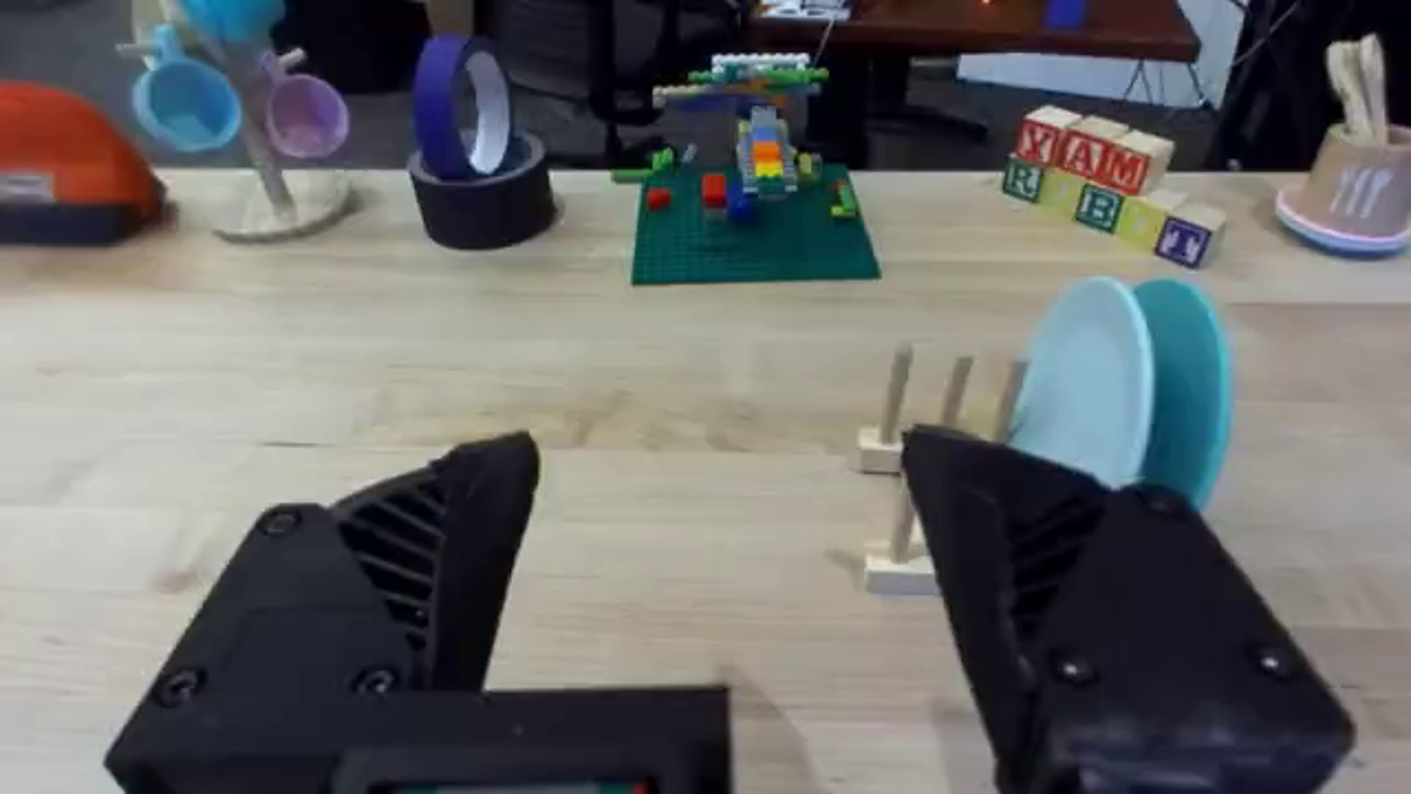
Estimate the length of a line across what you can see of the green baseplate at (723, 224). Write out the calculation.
True span: about 15.8 cm
Edges: (637, 226), (862, 223)
Span in the image = sqrt((862 - 637)^2 + (226 - 223)^2) = 225 px
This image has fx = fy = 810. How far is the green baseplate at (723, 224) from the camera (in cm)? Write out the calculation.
Distance from the camera = focal length * true span / span in the image = 810 * 15.8 / 225 = 56.9 cm
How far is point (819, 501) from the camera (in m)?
0.376
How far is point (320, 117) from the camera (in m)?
0.586
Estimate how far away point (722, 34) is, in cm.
212.1
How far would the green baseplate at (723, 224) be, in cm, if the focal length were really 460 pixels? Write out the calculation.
Distance from the camera = focal length * true span / span in the image = 460 * 15.8 / 225 = 32.3 cm
